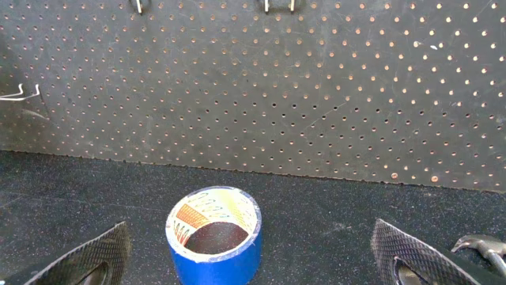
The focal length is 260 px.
Prompt: Which of right or left would make the claim 'the tape roll isn't on the gripper's ___' a lie, judging by the camera view?
Response: Left

Prompt: Which way should I slide the crop box to centre the black perforated pegboard near (346, 89), right or left?
Response: Right

Prompt: If you pull the black perforated pegboard near (346, 89) toward the centre of the photo, on which side of it are you, right or left?
Response: Left

